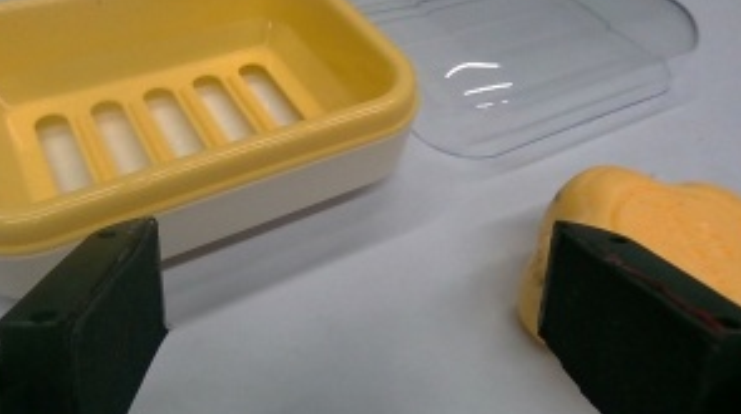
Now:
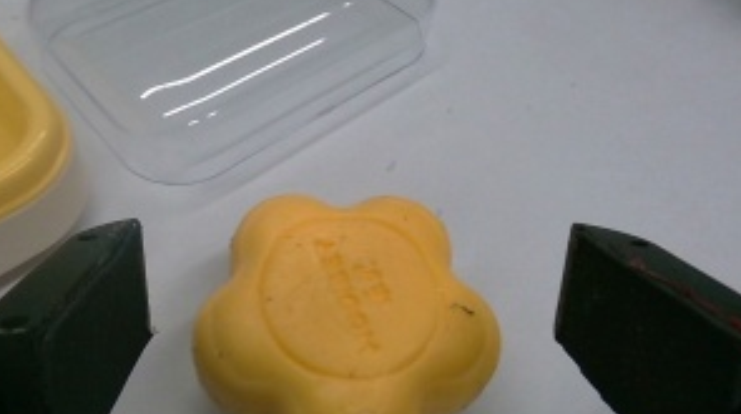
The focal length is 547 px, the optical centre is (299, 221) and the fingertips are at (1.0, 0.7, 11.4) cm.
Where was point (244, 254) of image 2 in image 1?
[586, 205]
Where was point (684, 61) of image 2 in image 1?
out of view
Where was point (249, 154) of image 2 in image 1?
[525, 143]
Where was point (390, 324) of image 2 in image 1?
[737, 278]
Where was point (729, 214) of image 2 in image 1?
out of view
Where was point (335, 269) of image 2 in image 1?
[678, 228]
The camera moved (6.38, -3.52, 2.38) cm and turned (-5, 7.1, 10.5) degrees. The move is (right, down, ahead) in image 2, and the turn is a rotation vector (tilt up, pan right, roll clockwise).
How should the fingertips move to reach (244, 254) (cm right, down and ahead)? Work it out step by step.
Match in image 1: (586, 205)
Lens distortion: small
Corrected for the turn = (586, 205) rotated by (5, -7.1, -10.5) degrees = (496, 115)
Parallax in x = 496 - 244 = 252 px
Pixels from centre = 496 - 299 = 197 px
Depth = (focal length · move right - pixels from centre · move ahead) / parallax = (547 · 6.38 - 197 · 2.38) / 252 = (3489.86 - 468.86) / 252 = 3021 / 252 = 12.0 cm
Right of the camera = (x - centre x) · depth / focal length = (244 - 299) · 12.0 / 547 = -1.2 cm
Down from the camera = (y - centre y) · depth / focal length = (254 - 221) · 12.0 / 547 = 0.7 cm
Offset = (right, down, depth) - fingertips = (-1.2, 0.7, 12.0) - (1.0, 0.7, 11.4) = (-2.2, 0.0, 0.6) cm
Between the fingers? maybe
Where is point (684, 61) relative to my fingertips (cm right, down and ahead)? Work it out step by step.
Match in image 1: out of view, so can't triangulate
Depth ≈ 21.8 cm
Right of the camera ≈ 15.5 cm
Down from the camera ≈ -6.5 cm
Offset = (right, down, depth) - fingertips = (15.5, -6.5, 21.8) - (1.0, 0.7, 11.4) = (14.5, -7.2, 10.4) cm
Between the fingers? no
